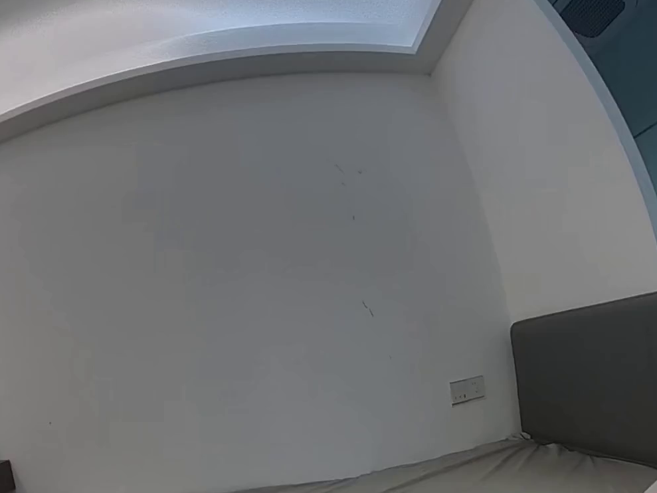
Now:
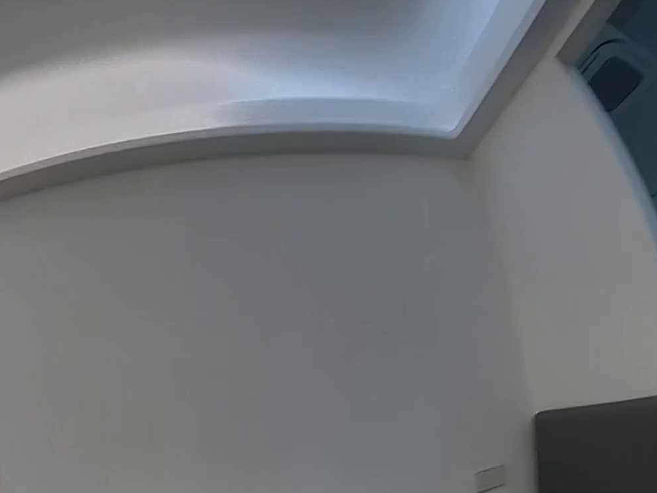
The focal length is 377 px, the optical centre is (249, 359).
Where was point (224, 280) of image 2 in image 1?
[183, 201]
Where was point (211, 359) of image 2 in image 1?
[173, 276]
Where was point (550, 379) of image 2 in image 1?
[525, 287]
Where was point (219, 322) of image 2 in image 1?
[180, 240]
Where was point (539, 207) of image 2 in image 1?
[503, 113]
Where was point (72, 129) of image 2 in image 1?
[35, 80]
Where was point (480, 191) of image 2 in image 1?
[447, 104]
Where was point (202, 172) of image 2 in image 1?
[160, 104]
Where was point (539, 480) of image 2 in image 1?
[519, 393]
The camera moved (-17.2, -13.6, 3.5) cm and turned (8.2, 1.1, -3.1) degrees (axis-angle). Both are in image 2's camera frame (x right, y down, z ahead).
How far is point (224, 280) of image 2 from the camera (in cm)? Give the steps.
In image 1: (183, 201)
Lens distortion: too large to triangulate
Estimated depth ≈ 151.0 cm
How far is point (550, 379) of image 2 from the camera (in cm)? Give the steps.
In image 1: (525, 287)
Lens distortion: too large to triangulate
Estimated depth ≈ 130.7 cm
